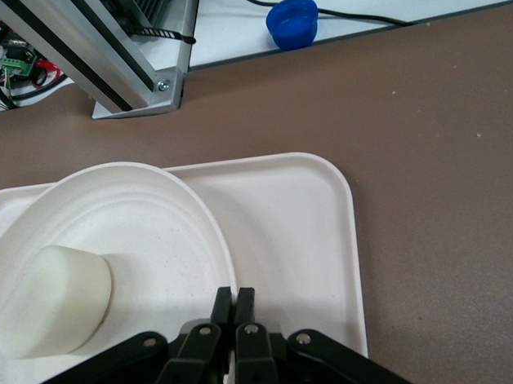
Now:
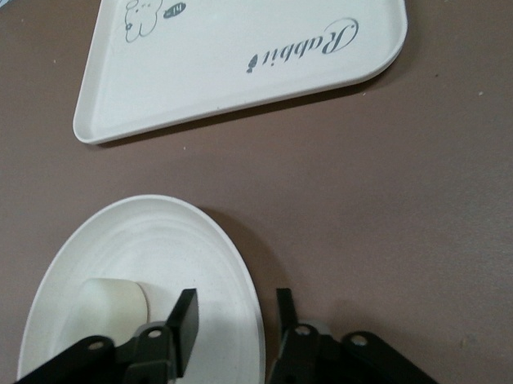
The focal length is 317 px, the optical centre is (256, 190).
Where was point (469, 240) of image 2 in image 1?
out of view
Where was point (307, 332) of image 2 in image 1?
on the gripper
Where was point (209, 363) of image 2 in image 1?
out of view
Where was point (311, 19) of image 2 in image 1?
out of view
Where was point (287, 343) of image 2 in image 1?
on the gripper
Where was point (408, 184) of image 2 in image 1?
out of view
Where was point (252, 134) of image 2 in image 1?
out of view
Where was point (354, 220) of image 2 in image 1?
out of view
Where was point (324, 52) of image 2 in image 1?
out of view
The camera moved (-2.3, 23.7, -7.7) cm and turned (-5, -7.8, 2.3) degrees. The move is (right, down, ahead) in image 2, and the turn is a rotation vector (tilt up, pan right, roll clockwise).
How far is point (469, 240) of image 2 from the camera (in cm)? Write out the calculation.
In image 1: out of view, so can't triangulate
Depth by eye ≈ 15.8 cm
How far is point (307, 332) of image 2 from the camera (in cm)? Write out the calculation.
In image 1: it moves with the camera, so can't triangulate
Depth by eye ≈ 11.5 cm
